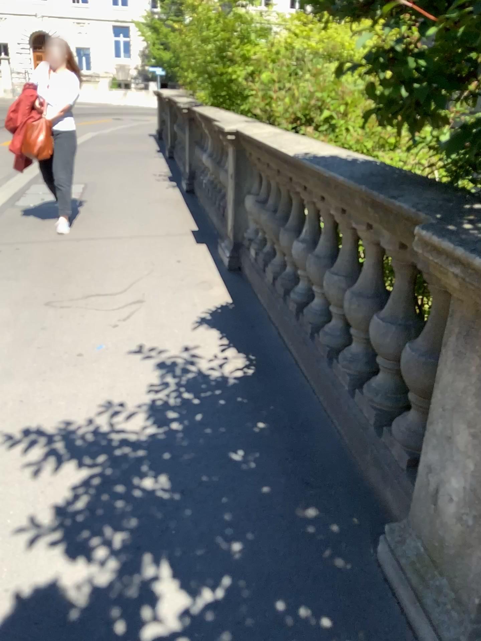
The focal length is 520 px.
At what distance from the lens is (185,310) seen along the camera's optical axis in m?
3.39

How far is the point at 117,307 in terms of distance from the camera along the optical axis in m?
3.39

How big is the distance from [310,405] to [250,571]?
3.12 ft

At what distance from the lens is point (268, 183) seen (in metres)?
3.33

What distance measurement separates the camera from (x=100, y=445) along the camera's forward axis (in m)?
2.13

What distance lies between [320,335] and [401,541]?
118 centimetres

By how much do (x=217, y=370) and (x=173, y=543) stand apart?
1.11m

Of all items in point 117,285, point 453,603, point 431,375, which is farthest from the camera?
point 117,285

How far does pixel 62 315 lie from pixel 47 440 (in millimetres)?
1276

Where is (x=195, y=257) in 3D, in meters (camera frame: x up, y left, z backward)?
(0.50, 0.38, -4.35)

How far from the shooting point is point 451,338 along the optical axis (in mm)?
1296

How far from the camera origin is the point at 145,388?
2535 millimetres

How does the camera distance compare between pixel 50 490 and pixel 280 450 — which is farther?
pixel 280 450

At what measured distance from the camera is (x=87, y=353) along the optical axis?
9.34ft

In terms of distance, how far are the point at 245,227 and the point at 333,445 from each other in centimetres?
218

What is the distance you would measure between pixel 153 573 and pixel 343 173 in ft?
5.01

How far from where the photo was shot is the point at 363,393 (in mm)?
2076

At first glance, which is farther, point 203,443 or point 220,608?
point 203,443

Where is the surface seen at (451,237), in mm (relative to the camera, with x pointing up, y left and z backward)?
(178, -462, -1157)

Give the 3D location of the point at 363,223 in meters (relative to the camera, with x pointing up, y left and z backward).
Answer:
(0.35, -0.45, -1.94)

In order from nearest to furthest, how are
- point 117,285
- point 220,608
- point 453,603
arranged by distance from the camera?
point 453,603
point 220,608
point 117,285

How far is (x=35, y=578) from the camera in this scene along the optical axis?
157cm
